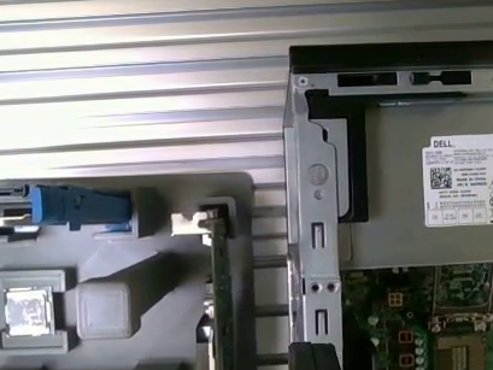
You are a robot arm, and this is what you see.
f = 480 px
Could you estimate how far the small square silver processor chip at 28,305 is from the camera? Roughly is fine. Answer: I'd estimate 36 centimeters.
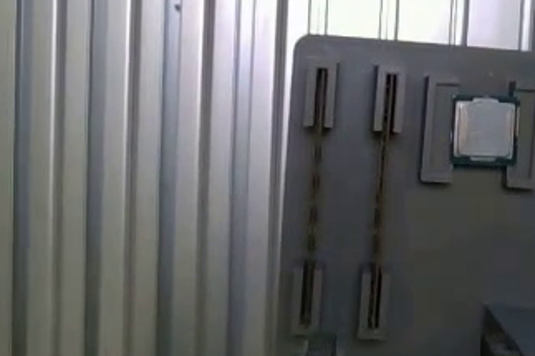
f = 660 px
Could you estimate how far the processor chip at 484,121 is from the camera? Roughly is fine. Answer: I'd estimate 35 centimeters.
